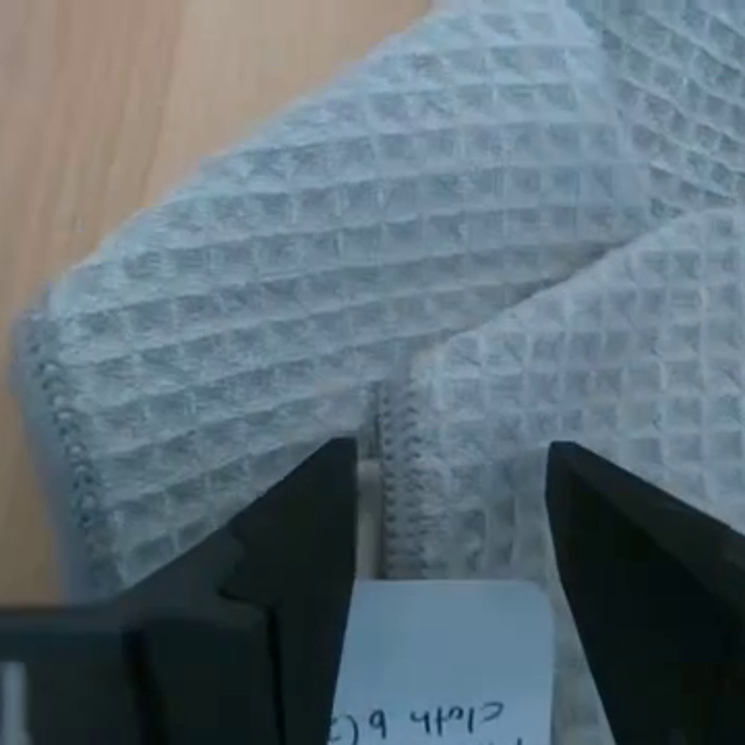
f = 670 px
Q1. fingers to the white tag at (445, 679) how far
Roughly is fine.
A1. Distance is 3 centimeters.

